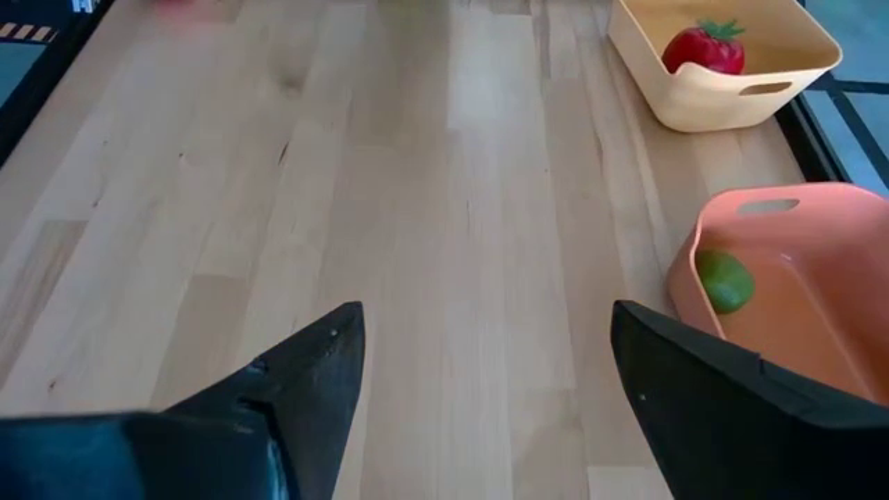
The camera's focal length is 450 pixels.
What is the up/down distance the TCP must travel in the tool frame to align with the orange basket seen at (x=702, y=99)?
1.6 inches up
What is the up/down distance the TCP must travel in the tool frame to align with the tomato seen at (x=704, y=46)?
3.4 inches up
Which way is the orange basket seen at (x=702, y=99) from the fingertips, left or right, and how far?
8.5 inches to the right
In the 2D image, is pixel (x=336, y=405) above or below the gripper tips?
below
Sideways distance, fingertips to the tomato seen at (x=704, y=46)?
8.9 inches to the right
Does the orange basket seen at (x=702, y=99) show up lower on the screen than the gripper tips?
no
